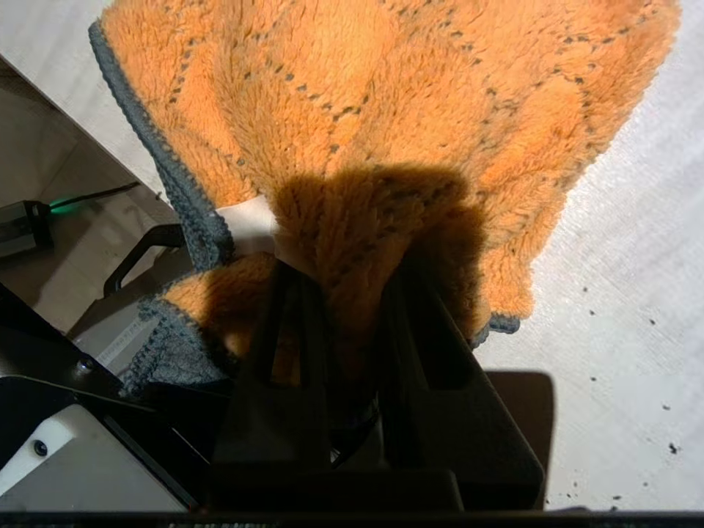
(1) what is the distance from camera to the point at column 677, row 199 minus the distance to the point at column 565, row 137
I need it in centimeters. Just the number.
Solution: 3
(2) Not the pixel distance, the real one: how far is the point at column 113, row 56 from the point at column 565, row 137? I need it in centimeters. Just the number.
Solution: 11
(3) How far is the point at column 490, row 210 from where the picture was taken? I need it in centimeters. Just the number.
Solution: 11
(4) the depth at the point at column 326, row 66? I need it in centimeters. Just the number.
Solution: 11
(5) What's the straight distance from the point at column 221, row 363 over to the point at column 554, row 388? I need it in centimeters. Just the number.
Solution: 10
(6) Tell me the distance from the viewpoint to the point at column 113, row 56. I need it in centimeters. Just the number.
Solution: 11
